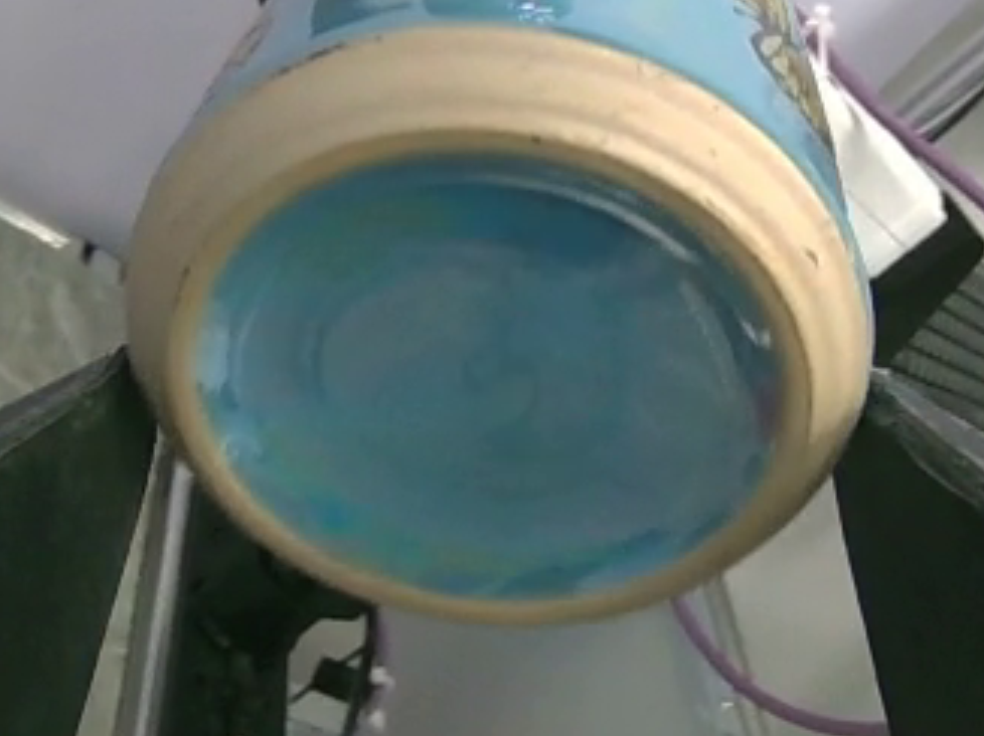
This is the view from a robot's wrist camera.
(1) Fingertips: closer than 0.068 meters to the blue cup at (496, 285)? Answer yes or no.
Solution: yes
